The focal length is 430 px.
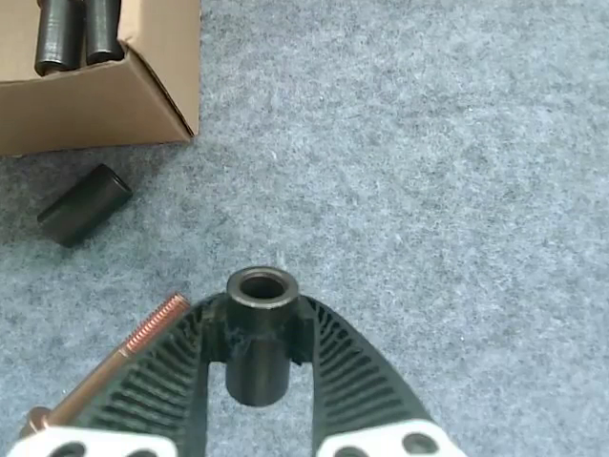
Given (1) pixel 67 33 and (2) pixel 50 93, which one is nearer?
(2) pixel 50 93

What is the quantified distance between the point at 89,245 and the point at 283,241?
3.14 inches

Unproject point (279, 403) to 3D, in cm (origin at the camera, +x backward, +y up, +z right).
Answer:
(-16.2, -6.4, -0.9)

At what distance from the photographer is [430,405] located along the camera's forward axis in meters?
0.159

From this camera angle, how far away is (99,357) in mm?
167

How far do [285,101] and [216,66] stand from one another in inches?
1.45

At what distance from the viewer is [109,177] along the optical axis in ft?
0.567

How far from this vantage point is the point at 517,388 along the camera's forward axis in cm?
15.8

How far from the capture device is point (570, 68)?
0.613 feet

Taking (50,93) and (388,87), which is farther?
(388,87)

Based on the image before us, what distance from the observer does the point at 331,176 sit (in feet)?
0.592

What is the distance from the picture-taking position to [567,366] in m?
0.159

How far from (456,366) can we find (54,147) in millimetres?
184

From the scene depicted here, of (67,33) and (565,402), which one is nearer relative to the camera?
(565,402)

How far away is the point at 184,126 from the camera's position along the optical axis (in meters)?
0.177

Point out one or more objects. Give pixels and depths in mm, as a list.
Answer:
- black sleeve (260, 290): 124 mm

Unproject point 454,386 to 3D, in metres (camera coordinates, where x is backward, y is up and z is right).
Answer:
(-0.160, -0.057, 0.054)

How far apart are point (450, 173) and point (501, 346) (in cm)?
6.9
